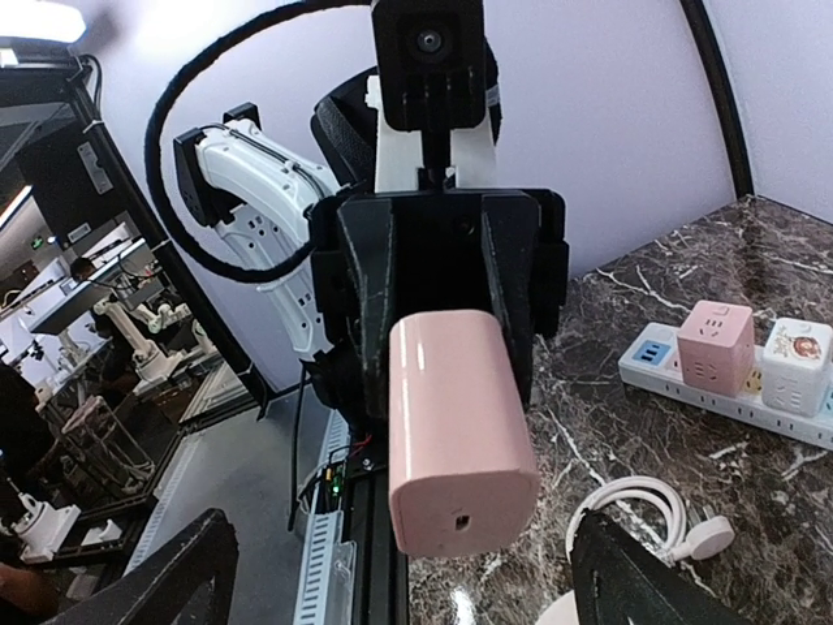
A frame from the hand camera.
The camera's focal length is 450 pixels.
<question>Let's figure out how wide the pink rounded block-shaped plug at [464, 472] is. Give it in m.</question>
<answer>I'd put it at 0.025 metres.</answer>
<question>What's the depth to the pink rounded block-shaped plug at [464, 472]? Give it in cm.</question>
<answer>Maybe 7.0 centimetres.</answer>
